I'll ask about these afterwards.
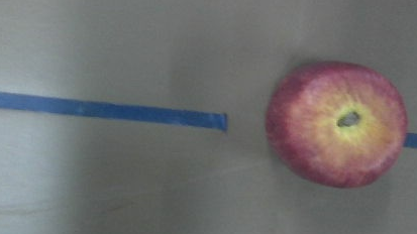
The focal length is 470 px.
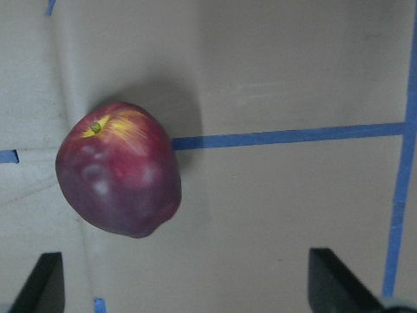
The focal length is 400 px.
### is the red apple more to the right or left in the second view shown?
left

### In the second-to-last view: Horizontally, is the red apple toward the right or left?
right

